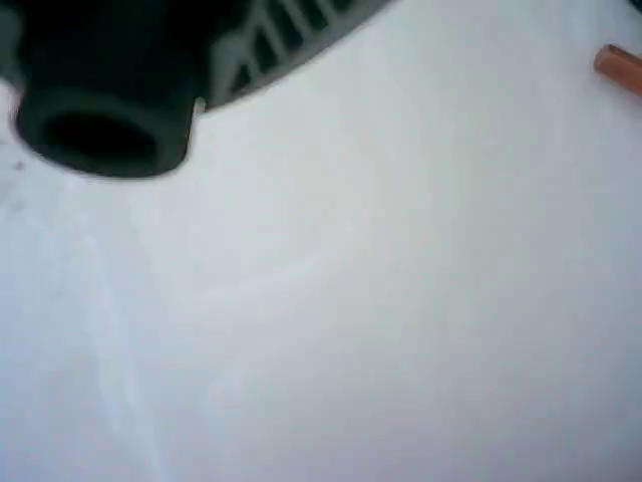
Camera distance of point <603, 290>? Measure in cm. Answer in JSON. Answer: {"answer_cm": 25.6}
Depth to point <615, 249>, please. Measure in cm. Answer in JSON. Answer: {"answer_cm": 25.5}
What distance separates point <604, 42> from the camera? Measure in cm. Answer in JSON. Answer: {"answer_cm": 24.9}
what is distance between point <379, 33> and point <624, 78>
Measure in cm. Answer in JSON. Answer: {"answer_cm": 13.6}
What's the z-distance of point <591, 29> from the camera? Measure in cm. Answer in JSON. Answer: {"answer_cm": 24.9}
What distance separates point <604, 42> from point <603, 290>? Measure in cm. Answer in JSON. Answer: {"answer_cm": 13.7}
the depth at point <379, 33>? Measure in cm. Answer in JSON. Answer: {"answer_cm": 25.6}
